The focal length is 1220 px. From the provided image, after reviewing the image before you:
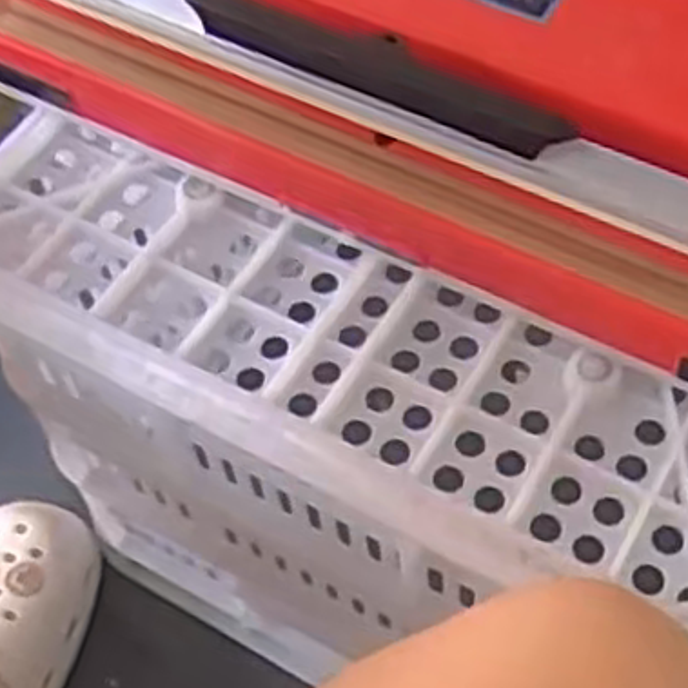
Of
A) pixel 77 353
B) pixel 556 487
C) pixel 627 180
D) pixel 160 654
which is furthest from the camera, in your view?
pixel 160 654

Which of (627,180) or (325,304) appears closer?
(627,180)

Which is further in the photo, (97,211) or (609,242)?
(97,211)

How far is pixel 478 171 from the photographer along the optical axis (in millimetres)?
462

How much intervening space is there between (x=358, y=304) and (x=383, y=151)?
0.077 metres

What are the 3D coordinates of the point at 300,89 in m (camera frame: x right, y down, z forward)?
(-0.017, -0.102, 0.485)

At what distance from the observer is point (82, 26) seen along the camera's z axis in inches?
20.94

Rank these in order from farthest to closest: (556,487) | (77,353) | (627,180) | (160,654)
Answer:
(160,654)
(77,353)
(556,487)
(627,180)

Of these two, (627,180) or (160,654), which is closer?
(627,180)

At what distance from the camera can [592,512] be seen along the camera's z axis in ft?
1.555

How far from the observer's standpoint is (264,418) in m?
0.499

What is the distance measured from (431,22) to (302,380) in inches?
6.26

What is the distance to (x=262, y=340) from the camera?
1.731 feet

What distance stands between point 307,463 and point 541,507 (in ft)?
0.313

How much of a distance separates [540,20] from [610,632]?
25.0 centimetres

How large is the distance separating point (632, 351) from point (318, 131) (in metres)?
0.157

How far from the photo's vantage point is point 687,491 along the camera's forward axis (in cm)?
47.6

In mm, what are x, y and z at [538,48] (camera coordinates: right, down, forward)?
(78, -120, 484)

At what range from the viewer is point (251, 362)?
528 millimetres

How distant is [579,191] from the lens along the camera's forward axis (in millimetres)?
441

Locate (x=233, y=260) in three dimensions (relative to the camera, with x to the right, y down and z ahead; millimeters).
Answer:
(-49, -38, 550)

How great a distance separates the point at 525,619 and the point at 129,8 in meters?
0.293

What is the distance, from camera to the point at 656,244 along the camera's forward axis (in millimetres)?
444
